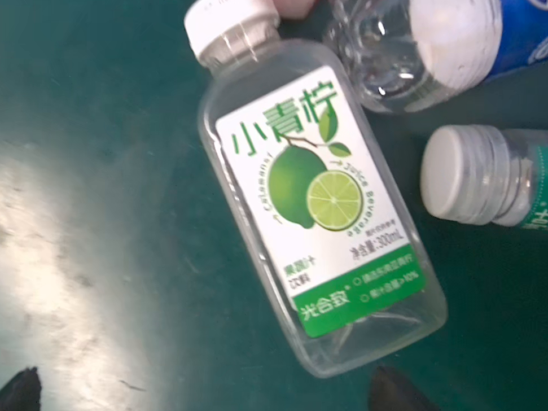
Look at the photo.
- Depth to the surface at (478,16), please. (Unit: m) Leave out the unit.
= 0.145
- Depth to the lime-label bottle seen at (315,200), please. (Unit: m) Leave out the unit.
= 0.160
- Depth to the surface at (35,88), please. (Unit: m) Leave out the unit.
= 0.181
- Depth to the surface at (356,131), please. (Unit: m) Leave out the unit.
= 0.158
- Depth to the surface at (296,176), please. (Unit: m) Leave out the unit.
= 0.159
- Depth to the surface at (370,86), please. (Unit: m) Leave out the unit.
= 0.163
